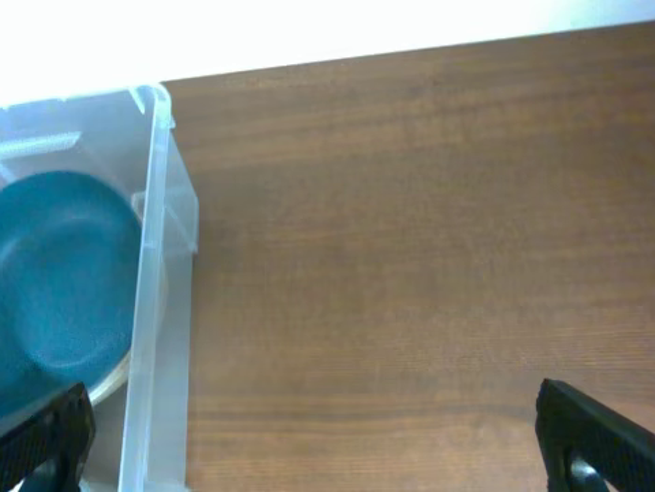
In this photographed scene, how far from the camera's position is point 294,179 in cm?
46.0

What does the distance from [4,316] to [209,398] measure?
0.660 ft

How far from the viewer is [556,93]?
1.606ft

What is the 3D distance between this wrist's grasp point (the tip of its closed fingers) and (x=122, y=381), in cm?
28.2

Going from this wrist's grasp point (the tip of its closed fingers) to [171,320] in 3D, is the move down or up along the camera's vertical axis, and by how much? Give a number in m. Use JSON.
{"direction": "down", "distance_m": 0.023}

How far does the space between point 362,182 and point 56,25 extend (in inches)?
14.91

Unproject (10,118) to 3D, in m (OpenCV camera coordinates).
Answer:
(-0.267, -0.107, 0.355)

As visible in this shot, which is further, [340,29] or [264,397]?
[340,29]

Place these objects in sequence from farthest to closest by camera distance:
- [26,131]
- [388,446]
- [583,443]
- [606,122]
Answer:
[606,122]
[26,131]
[388,446]
[583,443]

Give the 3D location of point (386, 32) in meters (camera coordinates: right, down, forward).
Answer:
(0.068, -0.246, 0.511)

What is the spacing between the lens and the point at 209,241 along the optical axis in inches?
17.09

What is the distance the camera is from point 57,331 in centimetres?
37.6

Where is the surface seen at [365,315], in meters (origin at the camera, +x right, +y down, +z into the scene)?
(0.032, 0.060, 0.390)

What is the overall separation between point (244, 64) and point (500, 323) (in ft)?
1.34

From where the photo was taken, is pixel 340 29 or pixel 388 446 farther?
pixel 340 29

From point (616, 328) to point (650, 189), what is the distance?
149mm

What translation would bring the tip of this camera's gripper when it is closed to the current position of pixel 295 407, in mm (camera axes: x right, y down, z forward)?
(-21, 97, 264)

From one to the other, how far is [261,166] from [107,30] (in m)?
0.23

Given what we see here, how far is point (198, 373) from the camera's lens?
1.233 feet

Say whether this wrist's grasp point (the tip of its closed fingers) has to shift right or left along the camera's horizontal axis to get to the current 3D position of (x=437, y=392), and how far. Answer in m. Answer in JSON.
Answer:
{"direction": "right", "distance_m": 0.092}

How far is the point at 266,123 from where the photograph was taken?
0.50 meters

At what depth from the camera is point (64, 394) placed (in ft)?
0.28

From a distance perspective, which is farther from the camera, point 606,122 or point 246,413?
point 606,122

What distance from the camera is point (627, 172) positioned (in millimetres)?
438

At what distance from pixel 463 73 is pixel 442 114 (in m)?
0.07

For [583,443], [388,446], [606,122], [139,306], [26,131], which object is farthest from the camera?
[606,122]

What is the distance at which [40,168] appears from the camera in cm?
39.8
